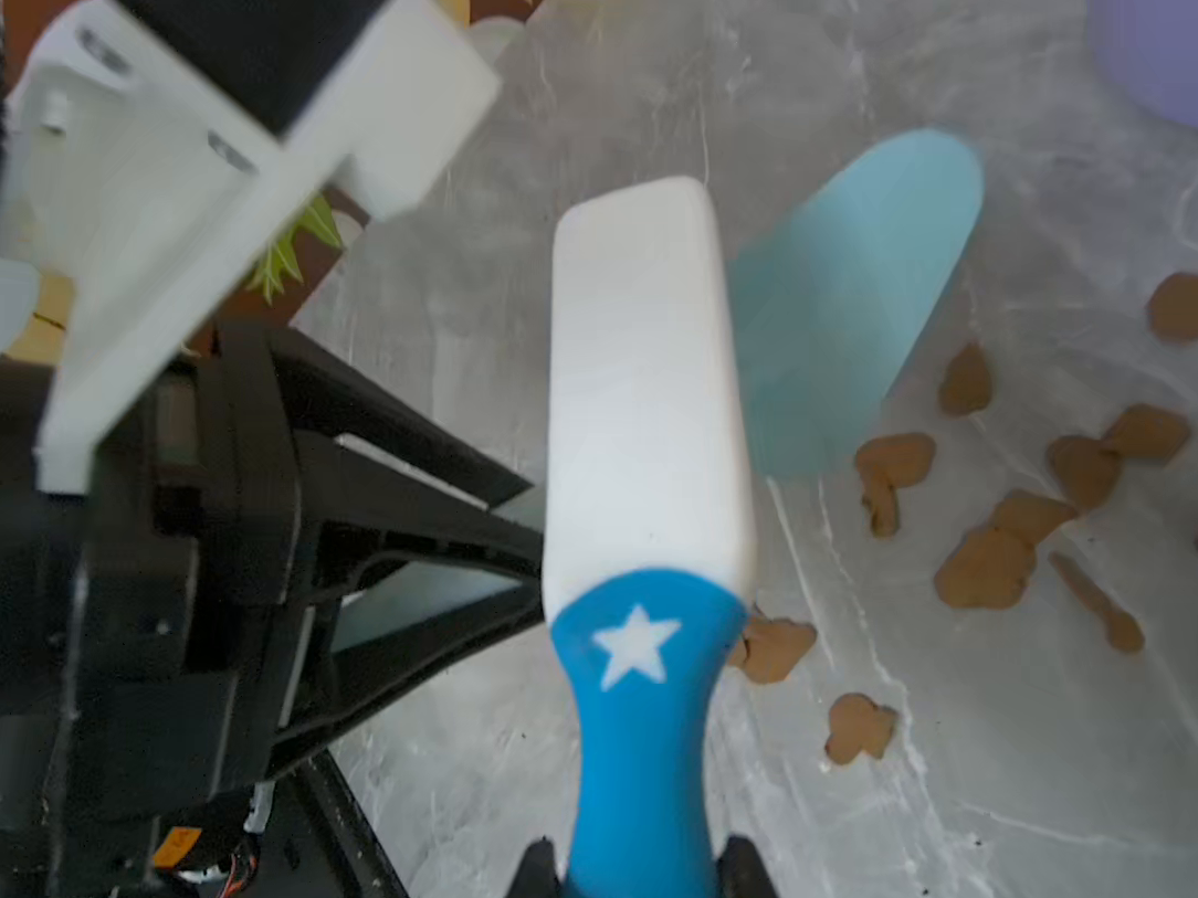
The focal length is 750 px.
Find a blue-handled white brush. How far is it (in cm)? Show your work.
Location: (650, 529)
Edges: (559, 651), (729, 653)
Size in the image = sqrt((729 - 559)^2 + (653 - 651)^2) = 170 px
Actual size: about 2.4 cm
Distance from the camera = focal length * actual size / size in the image = 750 * 2.4 / 170 = 10.6 cm
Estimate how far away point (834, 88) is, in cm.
41.4
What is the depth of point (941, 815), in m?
0.26
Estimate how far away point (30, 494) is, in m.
0.12
